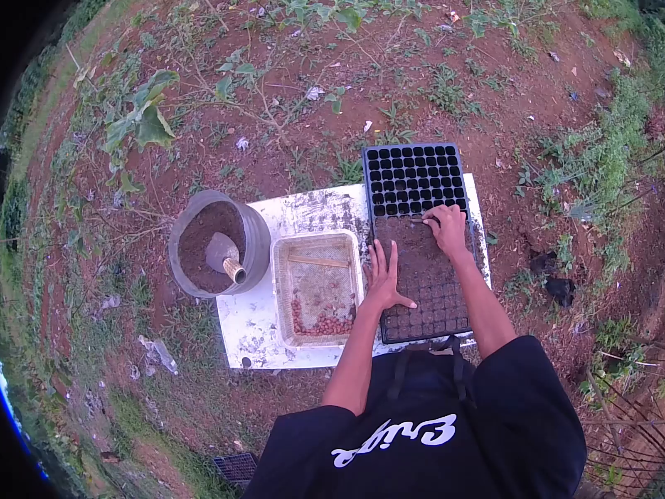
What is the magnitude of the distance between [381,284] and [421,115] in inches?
50.40

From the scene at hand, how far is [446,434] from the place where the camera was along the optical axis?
224 mm

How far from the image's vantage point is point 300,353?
695mm

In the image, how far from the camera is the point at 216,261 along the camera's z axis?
1.969ft

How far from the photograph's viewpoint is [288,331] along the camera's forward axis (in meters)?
0.65

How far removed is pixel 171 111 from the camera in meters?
1.70

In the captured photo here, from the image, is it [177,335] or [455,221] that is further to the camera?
[177,335]

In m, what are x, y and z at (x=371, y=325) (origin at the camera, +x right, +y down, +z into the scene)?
(0.076, 0.154, 0.493)

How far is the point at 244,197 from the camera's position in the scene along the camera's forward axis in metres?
1.44

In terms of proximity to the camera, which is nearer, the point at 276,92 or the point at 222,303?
the point at 222,303

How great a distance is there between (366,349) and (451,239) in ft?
0.99

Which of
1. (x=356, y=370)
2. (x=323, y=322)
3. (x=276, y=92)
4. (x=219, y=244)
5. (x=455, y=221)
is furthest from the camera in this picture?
(x=276, y=92)

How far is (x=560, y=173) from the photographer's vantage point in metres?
0.96

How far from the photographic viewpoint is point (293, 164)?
1.39m

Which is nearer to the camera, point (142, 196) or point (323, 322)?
point (323, 322)

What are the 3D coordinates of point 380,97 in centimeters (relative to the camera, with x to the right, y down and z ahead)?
(26.4, -93.4, 134.3)

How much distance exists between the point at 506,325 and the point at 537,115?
6.516 feet

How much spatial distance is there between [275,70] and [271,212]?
4.983 feet

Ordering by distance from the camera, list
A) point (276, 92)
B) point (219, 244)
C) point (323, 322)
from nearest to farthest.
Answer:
point (219, 244), point (323, 322), point (276, 92)

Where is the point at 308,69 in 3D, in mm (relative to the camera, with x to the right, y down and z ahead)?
(-224, -1324, 1541)

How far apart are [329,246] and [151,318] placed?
6.260ft

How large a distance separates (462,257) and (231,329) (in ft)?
2.26

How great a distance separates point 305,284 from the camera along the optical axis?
0.70 m
